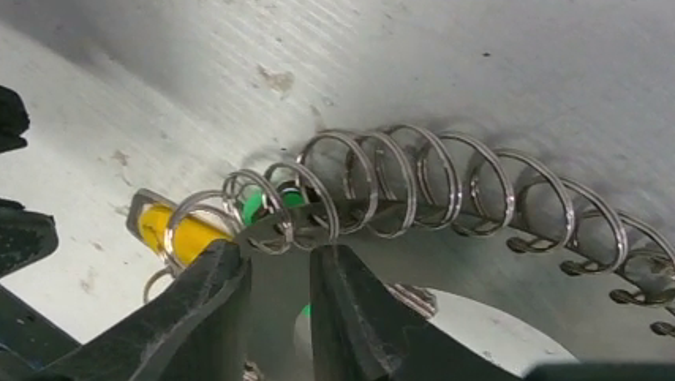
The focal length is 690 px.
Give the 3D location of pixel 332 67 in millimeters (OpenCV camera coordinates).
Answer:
(-1, -25, 139)

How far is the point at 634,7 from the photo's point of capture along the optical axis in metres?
0.107

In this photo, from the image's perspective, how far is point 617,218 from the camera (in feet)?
0.430

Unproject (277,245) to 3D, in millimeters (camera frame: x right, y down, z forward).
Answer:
(-15, 14, 175)

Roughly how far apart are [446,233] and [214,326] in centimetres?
6.4

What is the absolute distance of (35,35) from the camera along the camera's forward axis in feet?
0.562

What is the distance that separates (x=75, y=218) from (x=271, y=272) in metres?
0.086

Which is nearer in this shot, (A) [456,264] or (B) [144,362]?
(B) [144,362]

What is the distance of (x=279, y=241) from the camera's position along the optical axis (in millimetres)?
173

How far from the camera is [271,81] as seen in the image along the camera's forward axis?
148mm

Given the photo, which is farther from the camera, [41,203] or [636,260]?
[41,203]

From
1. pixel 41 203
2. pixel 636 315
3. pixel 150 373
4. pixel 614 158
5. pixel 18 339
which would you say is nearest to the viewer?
pixel 150 373

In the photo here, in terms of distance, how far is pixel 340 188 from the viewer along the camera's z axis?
6.35 inches

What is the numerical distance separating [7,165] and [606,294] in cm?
18.8

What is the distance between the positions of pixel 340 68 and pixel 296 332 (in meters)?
0.096

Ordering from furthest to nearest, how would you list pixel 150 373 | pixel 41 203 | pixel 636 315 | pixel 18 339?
1. pixel 18 339
2. pixel 41 203
3. pixel 636 315
4. pixel 150 373

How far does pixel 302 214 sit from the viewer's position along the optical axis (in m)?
0.166

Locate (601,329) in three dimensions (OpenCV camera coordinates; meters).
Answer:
(0.057, 0.030, 0.154)

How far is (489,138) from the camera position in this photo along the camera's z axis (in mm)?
135

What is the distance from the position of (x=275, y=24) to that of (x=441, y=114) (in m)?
0.038

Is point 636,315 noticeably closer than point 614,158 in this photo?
No

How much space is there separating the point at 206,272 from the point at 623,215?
7.7 cm

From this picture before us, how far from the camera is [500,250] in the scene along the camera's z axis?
0.151 m
